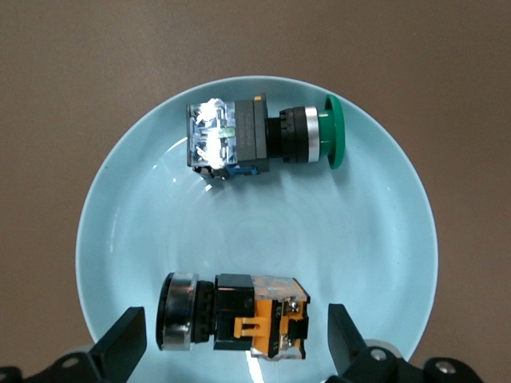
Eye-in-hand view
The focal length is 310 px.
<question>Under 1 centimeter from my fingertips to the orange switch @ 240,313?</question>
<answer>no</answer>
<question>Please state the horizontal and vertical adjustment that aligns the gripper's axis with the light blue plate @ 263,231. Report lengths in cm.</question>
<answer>1.4 to the right, then 4.1 up</answer>
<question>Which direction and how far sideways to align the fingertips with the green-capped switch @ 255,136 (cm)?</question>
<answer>0.9 to the right</answer>
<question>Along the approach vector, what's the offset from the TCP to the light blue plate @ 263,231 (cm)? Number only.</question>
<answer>1.3</answer>
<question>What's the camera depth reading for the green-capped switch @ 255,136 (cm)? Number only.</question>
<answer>15.4</answer>
